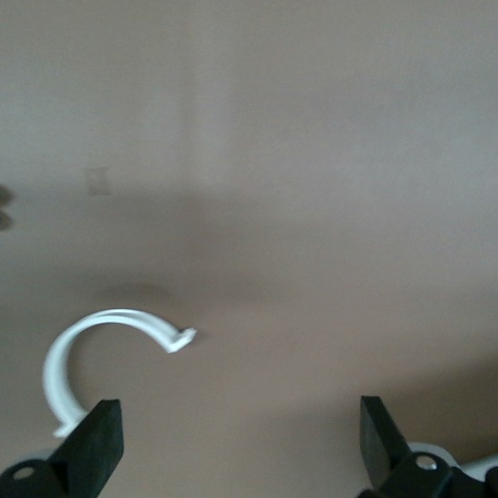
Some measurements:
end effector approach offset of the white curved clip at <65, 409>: 28.2 centimetres.
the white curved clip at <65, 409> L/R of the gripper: Left.
